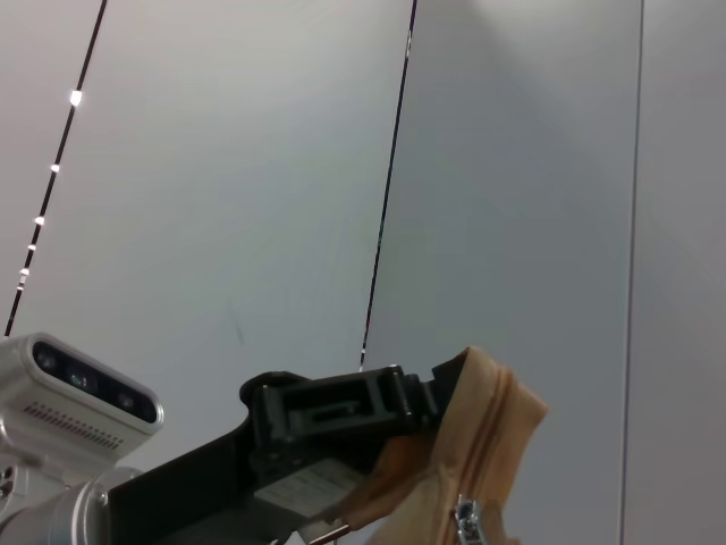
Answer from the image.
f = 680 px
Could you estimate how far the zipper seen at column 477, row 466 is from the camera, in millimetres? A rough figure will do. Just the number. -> 191
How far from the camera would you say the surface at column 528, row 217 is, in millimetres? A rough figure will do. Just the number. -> 700
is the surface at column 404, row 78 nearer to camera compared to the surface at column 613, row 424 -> No.
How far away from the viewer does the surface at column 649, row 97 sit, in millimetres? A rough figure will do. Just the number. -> 609
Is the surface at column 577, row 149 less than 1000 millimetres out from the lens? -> Yes.
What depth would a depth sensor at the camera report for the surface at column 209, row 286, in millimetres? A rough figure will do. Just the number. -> 816
